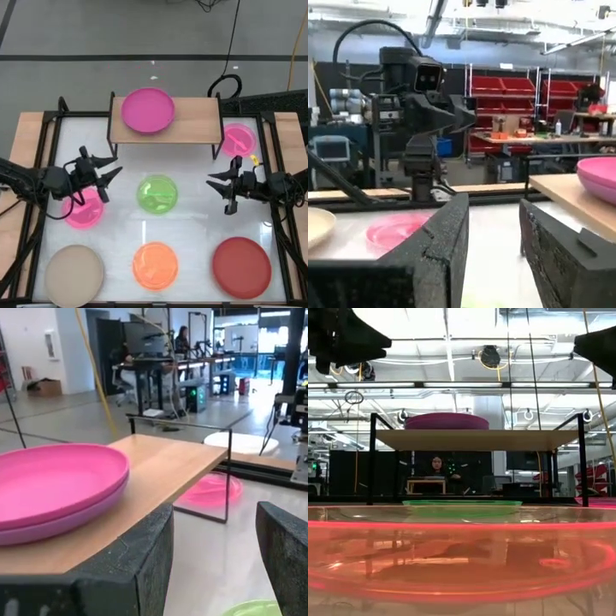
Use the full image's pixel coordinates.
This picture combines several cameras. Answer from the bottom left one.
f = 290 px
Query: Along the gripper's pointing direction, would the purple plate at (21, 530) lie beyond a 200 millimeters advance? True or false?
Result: False.
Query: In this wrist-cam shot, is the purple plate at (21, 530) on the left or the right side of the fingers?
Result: Left.
